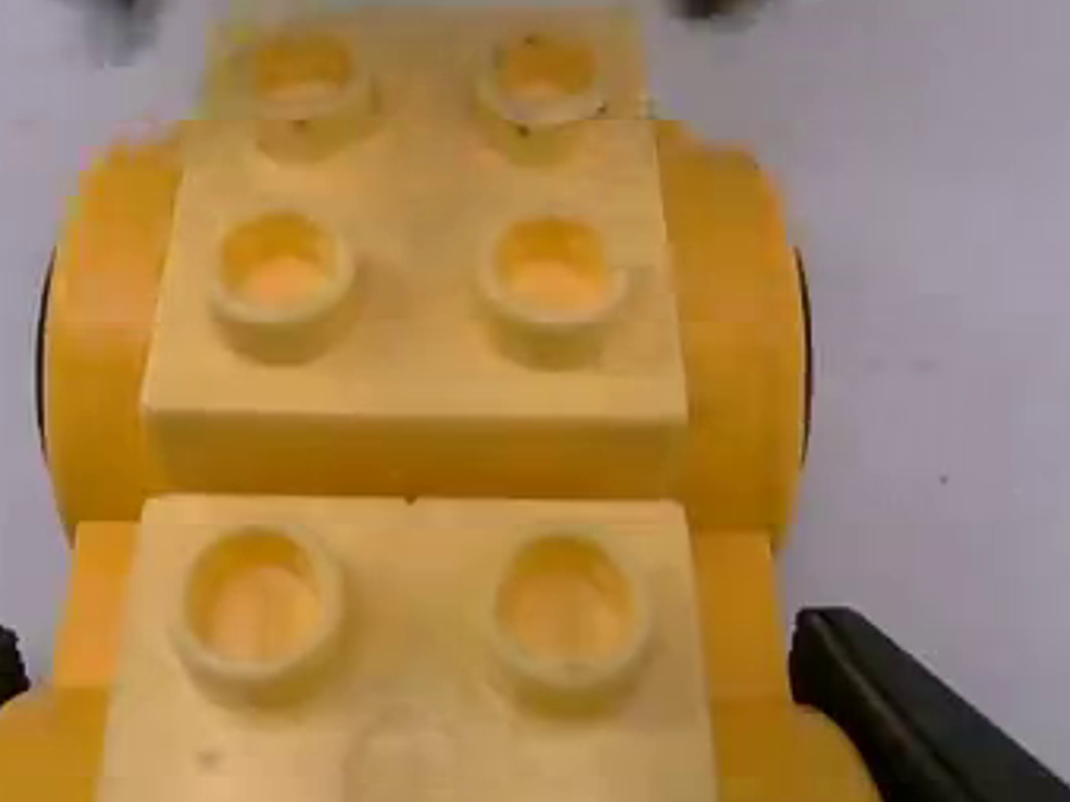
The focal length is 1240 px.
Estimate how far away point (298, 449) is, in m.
0.072
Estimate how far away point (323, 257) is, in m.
0.076
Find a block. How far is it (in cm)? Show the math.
Pixel: (411, 749)
Endpoints: (105, 737), (708, 737)
Size in pixels = 708 - 105 = 603 px
Physical size ~ 3.1 cm
Distance from the camera = focal length * physical size / size in pixels = 1240 * 3.1 / 603 = 6.4 cm
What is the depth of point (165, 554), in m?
0.069
